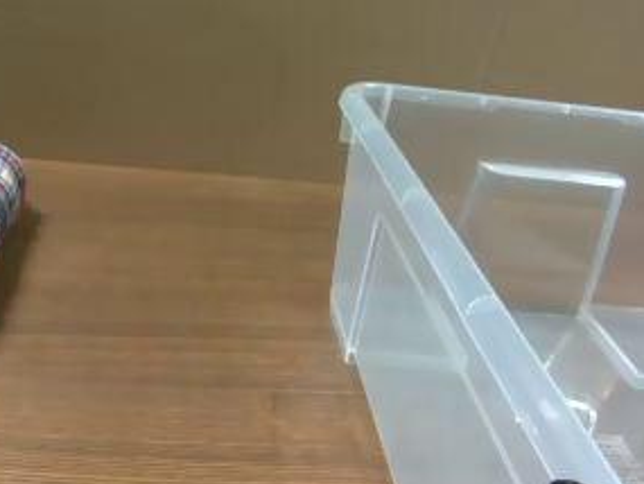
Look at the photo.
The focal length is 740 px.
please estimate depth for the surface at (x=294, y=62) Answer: Somewhere near 59.2 centimetres.
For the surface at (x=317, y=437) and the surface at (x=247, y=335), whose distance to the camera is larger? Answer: the surface at (x=247, y=335)
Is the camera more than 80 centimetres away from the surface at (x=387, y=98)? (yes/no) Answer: no
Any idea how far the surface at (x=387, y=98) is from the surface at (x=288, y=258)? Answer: roughly 14.3 centimetres
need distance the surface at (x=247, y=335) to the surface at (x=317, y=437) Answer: Estimated: 8.7 centimetres.
